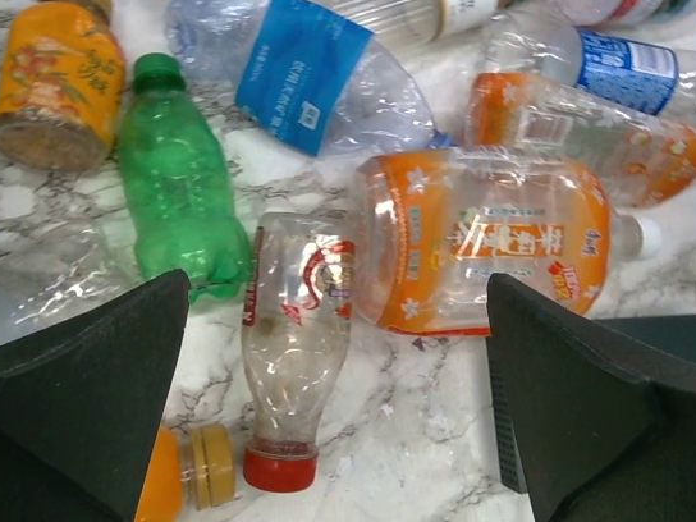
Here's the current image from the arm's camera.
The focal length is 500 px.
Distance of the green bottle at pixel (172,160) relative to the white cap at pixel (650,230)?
It's about 29.3cm.
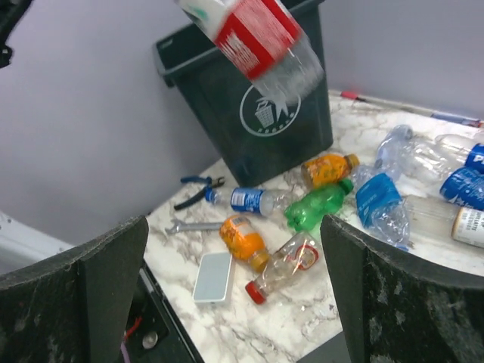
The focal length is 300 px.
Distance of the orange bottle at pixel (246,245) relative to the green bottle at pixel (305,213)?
It's about 12.4cm.
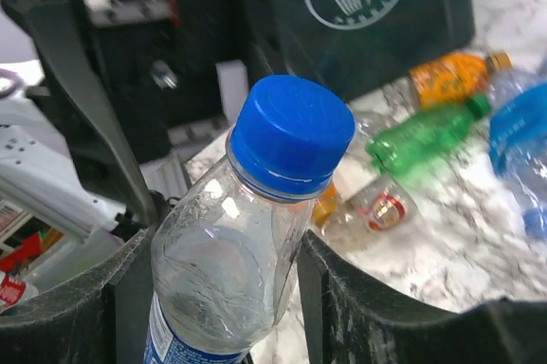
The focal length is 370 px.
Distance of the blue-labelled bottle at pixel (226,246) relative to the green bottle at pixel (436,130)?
It's about 42.6cm.
